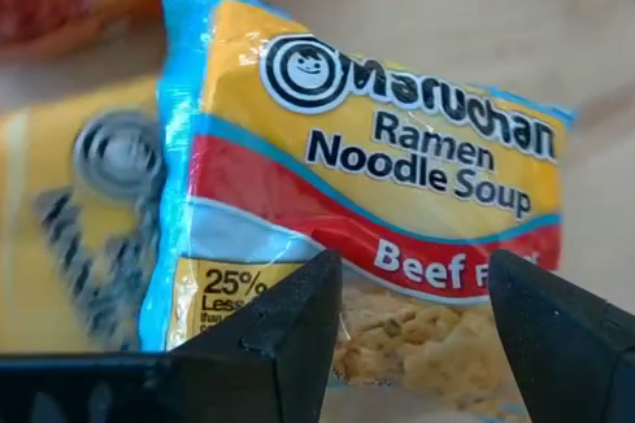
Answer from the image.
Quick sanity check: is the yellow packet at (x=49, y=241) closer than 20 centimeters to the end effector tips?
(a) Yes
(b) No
(a) Yes
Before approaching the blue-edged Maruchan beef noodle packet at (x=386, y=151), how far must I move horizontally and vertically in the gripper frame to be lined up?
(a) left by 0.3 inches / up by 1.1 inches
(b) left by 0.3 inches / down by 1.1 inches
(a) left by 0.3 inches / up by 1.1 inches
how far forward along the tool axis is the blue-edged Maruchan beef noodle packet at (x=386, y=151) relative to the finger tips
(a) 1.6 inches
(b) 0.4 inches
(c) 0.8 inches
(b) 0.4 inches
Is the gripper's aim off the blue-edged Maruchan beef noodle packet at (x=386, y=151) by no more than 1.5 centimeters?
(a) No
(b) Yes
(a) No
